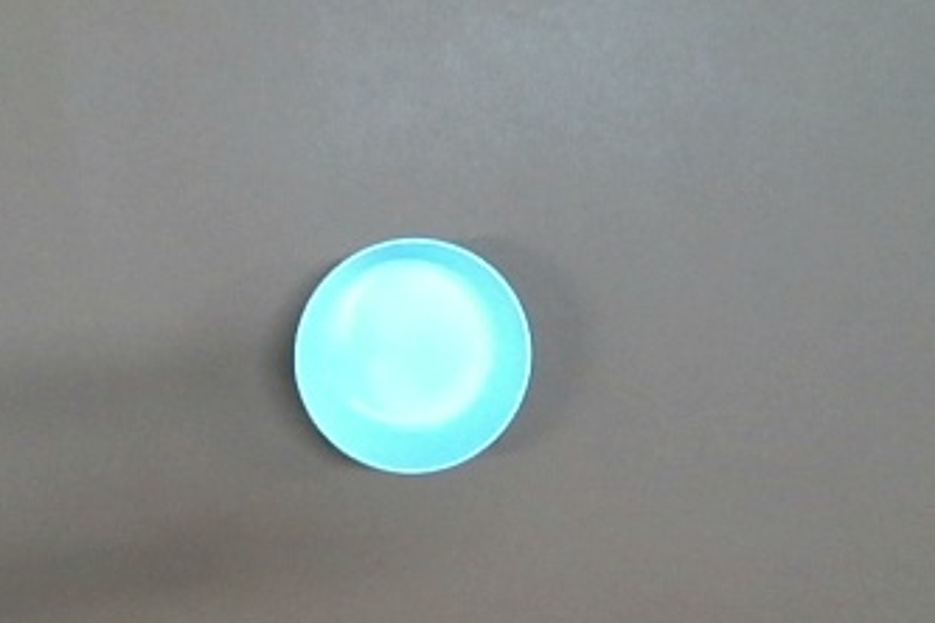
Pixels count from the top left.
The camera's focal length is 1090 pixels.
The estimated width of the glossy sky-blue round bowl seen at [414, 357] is 13 centimetres.
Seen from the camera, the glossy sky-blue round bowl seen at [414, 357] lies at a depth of 59 centimetres.
